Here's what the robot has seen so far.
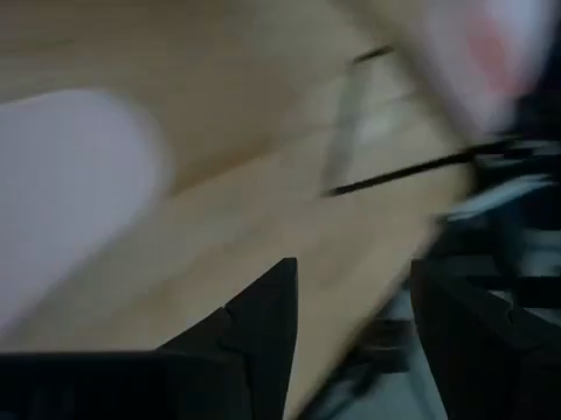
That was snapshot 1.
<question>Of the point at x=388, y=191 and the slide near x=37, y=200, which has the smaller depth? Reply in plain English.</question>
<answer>The slide near x=37, y=200 is nearer the lens.</answer>
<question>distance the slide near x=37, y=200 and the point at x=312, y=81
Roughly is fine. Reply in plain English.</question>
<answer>It's about 27 cm.</answer>
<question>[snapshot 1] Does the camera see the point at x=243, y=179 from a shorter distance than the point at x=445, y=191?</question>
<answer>yes</answer>
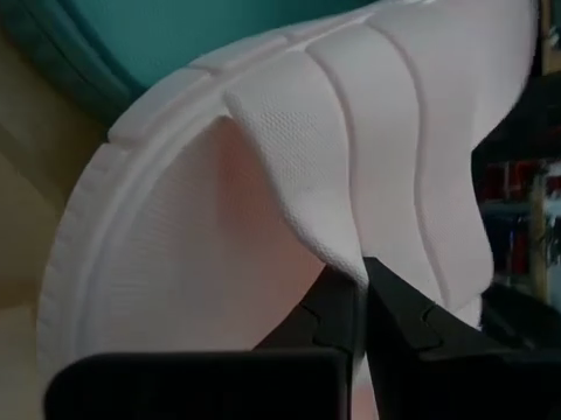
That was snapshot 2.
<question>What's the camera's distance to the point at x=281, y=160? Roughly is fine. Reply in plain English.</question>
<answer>9 cm, roughly.</answer>
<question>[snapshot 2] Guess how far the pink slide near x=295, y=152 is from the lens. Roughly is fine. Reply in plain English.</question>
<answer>Somewhere near 9 cm.</answer>
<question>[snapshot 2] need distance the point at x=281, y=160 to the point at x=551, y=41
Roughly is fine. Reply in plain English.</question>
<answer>Best guess: 538 cm.</answer>
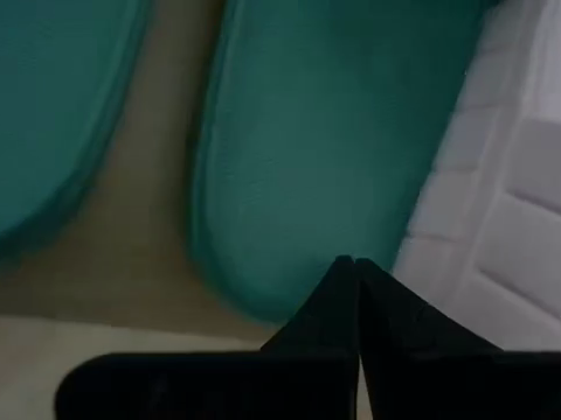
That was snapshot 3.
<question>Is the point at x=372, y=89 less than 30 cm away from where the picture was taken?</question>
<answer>yes</answer>
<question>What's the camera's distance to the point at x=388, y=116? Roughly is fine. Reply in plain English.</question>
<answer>Roughly 13 cm.</answer>
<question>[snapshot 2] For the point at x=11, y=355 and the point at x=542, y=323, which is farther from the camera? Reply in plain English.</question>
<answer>The point at x=542, y=323 is the more distant one.</answer>
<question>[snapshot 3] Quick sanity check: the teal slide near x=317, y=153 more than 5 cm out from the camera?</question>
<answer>yes</answer>
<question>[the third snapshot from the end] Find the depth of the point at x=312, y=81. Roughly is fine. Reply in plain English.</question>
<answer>It's roughly 39 cm from the lens.</answer>
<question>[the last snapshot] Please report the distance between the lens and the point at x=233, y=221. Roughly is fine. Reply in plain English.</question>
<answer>Somewhere near 11 cm.</answer>
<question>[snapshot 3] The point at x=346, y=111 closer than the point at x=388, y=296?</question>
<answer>no</answer>
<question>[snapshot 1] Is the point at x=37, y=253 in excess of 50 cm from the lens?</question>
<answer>no</answer>
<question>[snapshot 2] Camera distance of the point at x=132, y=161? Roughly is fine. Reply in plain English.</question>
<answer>Depth: 9 cm.</answer>
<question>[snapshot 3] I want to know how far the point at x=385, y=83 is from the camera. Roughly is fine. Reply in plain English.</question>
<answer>The point at x=385, y=83 sits about 13 cm away.</answer>
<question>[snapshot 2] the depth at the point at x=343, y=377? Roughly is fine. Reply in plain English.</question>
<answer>4 cm.</answer>
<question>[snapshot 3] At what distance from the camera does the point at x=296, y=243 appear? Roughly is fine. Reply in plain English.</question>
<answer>Estimated at 12 cm.</answer>
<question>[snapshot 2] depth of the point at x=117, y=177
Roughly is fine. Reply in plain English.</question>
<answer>Looks like 9 cm.</answer>
